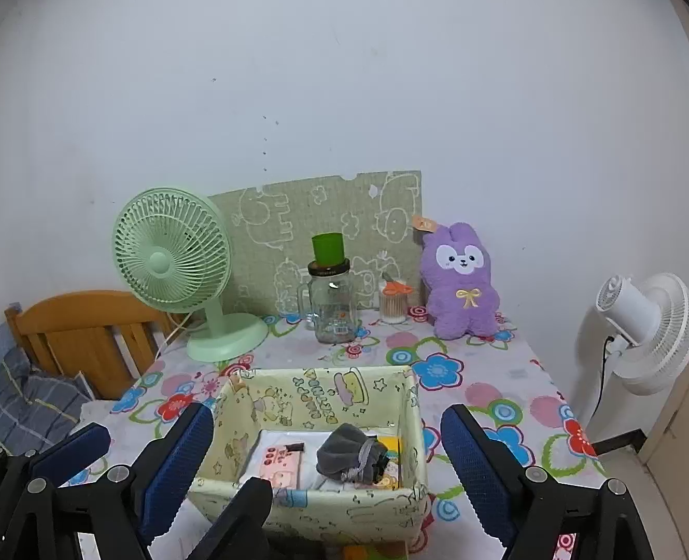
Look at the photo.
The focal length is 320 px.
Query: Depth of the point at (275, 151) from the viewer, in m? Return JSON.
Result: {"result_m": 0.588}
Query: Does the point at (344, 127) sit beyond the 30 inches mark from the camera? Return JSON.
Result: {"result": false}
